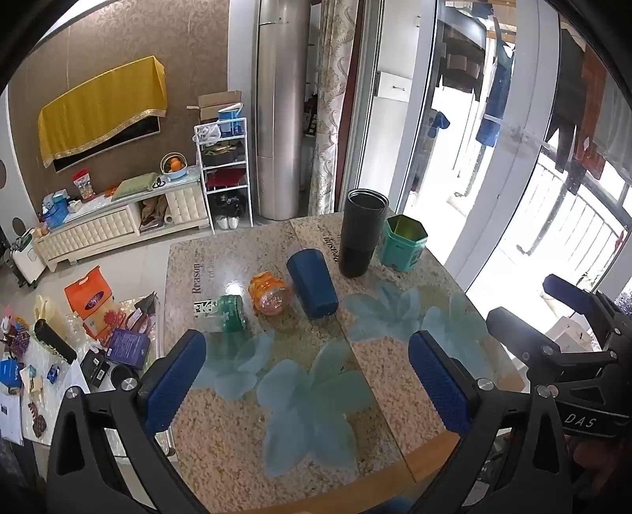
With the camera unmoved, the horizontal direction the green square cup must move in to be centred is left.
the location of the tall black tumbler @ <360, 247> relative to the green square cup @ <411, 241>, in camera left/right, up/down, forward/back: 0.12m left, 0.02m down and 0.03m back
